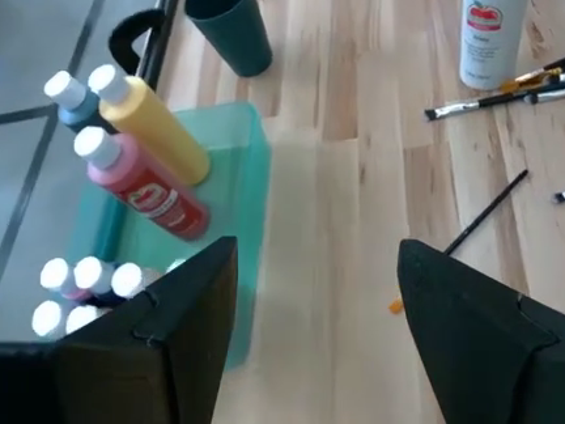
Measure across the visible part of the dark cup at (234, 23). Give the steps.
Real size ~ 6.5 cm
Opposite edges: (203, 32), (260, 16)
Size in pixels = sqrt((260 - 203)**2 + (32 - 16)**2) = 59 px
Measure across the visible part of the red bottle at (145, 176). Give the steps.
Real size ~ 4.2 cm
Opposite edges: (124, 200), (159, 162)
Size in pixels = sqrt((159 - 124)**2 + (200 - 162)**2) = 52 px
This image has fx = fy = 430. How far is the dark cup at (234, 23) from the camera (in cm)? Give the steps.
Distance = focal length * real size / size in pixels = 430 * 6.5 / 59 = 47.4 cm
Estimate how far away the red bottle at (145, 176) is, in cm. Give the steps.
Distance = focal length * real size / size in pixels = 430 * 4.2 / 52 = 34.7 cm
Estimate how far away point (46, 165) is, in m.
1.90
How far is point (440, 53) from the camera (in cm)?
45.6
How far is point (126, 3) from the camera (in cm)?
230.3
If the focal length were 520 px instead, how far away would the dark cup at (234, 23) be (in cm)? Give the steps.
Distance = focal length * real size / size in pixels = 520 * 6.5 / 59 = 57.3 cm
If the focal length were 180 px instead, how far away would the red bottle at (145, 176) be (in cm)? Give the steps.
Distance = focal length * real size / size in pixels = 180 * 4.2 / 52 = 14.5 cm
